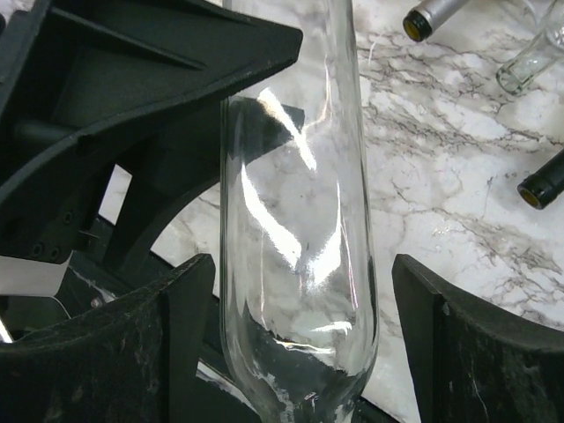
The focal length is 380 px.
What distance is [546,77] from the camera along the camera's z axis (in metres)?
0.35

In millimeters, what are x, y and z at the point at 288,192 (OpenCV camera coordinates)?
(2, -6, 128)

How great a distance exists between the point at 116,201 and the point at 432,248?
0.34 meters

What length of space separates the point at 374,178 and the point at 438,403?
0.30 metres

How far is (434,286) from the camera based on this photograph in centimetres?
10.4

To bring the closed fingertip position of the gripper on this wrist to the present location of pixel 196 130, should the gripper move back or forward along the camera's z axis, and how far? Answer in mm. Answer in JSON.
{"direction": "forward", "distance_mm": 47}

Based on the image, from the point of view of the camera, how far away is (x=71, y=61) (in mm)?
136

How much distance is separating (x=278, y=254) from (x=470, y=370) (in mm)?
66

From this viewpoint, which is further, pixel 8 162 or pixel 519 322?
pixel 8 162

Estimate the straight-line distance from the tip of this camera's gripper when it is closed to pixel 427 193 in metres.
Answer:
0.26

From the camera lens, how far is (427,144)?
1.224 feet

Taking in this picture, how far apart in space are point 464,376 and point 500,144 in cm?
35.0

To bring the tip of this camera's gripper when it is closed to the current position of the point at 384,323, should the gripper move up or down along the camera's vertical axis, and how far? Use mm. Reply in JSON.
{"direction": "down", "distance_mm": 92}

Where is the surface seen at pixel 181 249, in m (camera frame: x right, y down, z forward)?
(-0.106, 0.041, 0.417)

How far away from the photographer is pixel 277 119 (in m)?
0.13

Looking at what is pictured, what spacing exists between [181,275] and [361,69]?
33.8 centimetres

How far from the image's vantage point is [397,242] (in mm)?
372

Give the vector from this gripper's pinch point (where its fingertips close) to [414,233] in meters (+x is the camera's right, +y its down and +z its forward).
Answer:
(0.123, 0.002, 0.221)

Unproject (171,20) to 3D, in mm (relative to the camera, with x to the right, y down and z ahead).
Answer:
(-39, -67, 139)

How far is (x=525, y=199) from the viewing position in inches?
12.80

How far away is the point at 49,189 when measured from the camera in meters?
0.12

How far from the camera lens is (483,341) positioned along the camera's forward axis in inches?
2.62

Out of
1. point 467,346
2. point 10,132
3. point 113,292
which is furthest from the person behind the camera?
point 113,292

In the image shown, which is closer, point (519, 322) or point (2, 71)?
point (519, 322)

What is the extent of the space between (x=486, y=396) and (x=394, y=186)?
32.6cm

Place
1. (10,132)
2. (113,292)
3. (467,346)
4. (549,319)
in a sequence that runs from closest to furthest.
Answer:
(467,346) < (10,132) < (549,319) < (113,292)

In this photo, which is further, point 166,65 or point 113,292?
point 113,292
